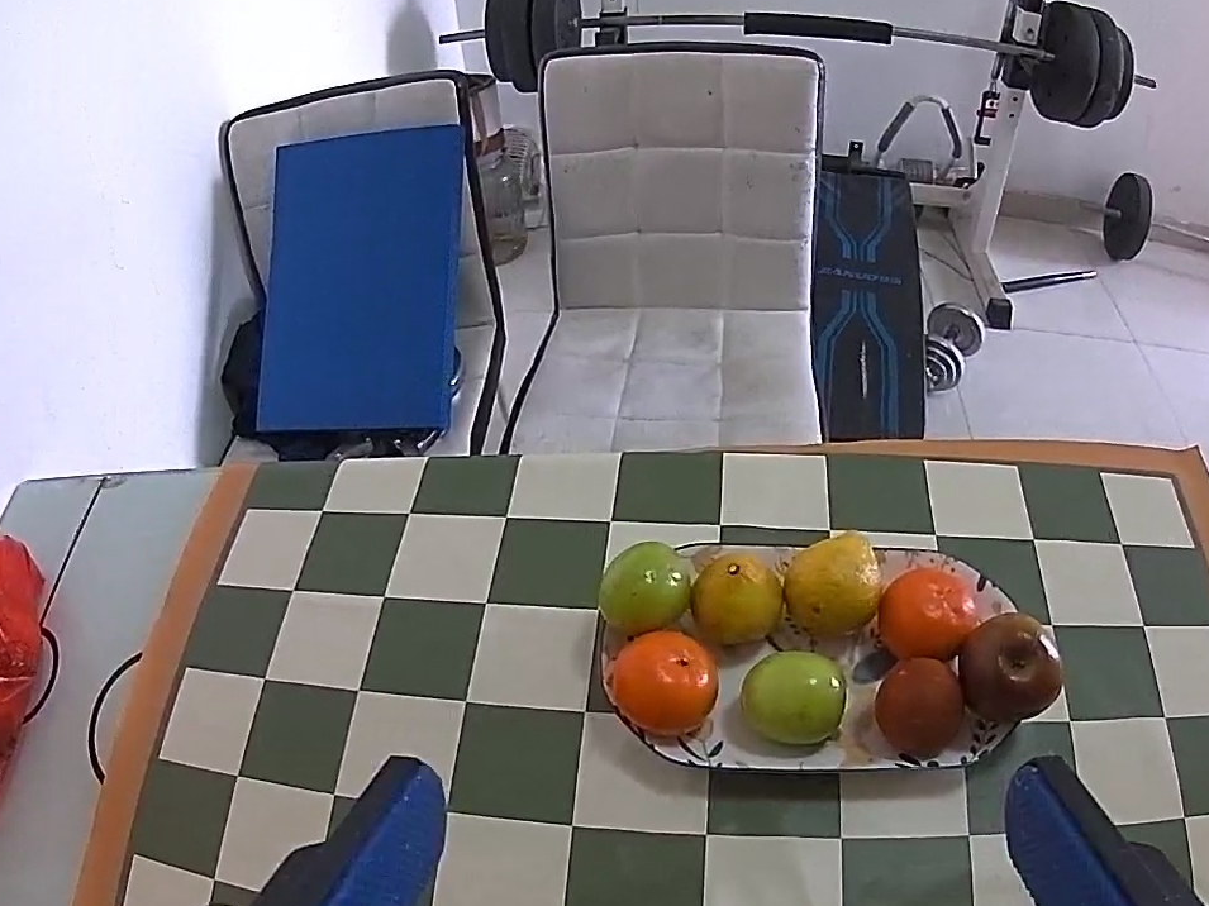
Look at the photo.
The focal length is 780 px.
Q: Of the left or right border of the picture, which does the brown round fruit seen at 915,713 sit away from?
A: Left
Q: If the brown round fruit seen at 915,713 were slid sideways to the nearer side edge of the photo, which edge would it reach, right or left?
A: Right
